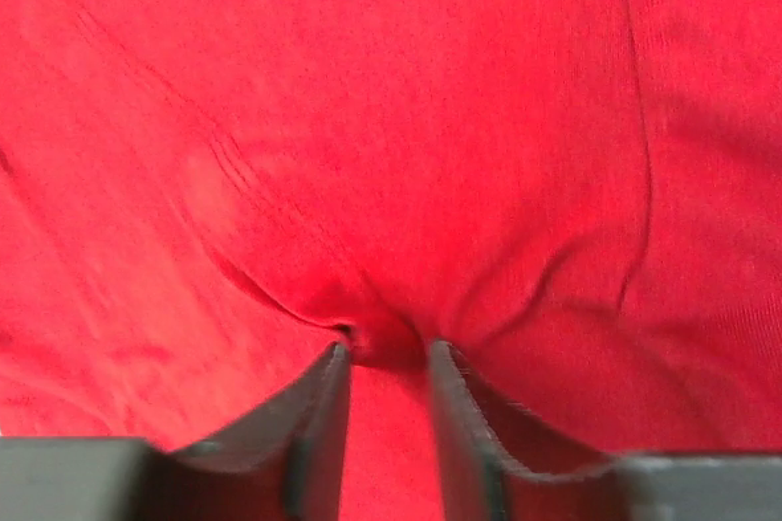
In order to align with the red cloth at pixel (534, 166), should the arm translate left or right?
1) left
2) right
2
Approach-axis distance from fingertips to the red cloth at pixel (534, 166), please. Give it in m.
0.021 m
